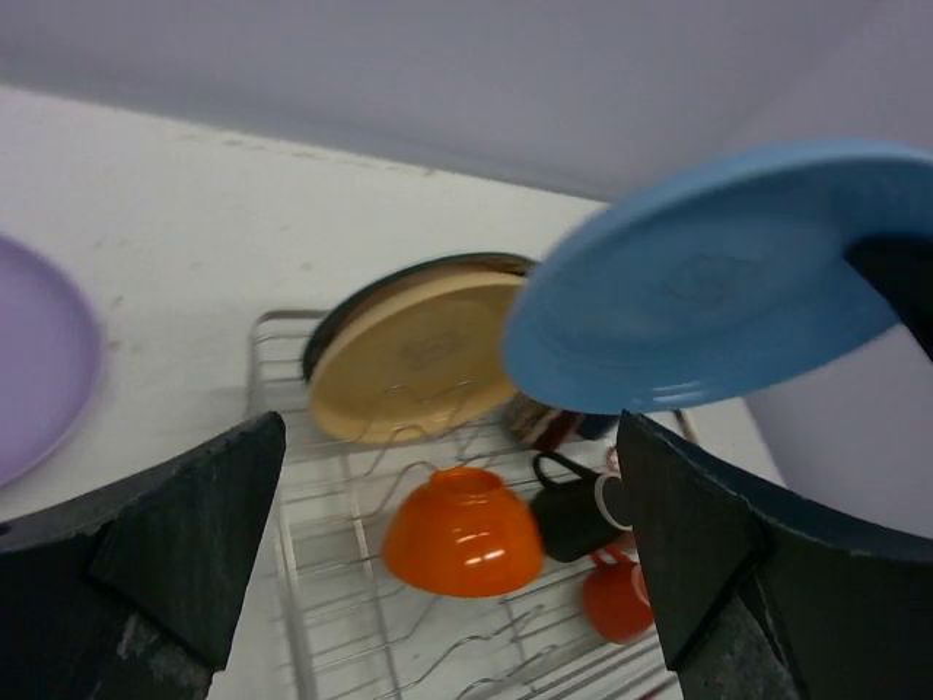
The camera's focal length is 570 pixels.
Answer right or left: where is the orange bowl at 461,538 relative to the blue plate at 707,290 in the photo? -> left
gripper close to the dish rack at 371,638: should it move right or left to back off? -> right
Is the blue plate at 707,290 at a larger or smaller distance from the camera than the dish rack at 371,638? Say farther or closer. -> closer
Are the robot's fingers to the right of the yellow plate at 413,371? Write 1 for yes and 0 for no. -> 1
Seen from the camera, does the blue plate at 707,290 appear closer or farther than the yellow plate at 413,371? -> closer
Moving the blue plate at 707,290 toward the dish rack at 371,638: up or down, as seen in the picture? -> down
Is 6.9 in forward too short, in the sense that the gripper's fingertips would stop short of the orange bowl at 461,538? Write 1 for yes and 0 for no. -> 0
